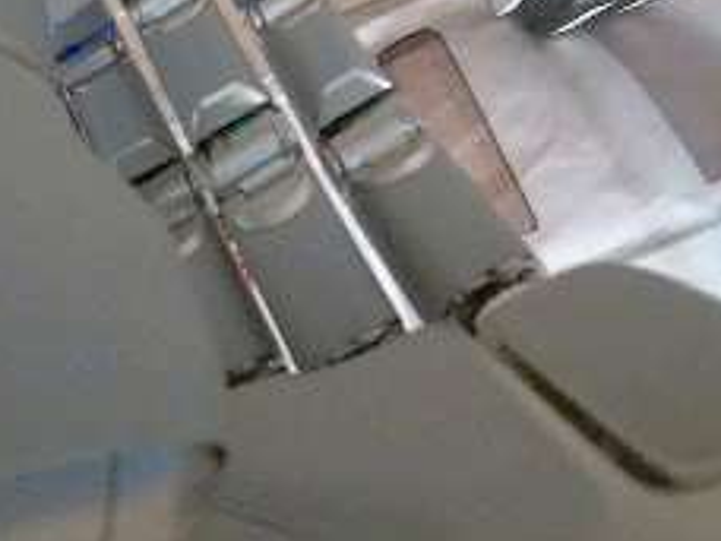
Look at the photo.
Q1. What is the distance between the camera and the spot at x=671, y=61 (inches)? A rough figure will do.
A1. Its depth is about 23 in.

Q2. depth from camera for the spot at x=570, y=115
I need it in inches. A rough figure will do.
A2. Roughly 22 in.

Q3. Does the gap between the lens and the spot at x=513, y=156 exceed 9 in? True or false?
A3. True.

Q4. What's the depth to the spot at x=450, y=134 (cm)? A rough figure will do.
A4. I'd say 55 cm.

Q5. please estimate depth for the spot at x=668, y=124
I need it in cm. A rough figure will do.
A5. Estimated at 57 cm.

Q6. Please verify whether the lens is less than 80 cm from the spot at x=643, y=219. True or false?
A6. True.

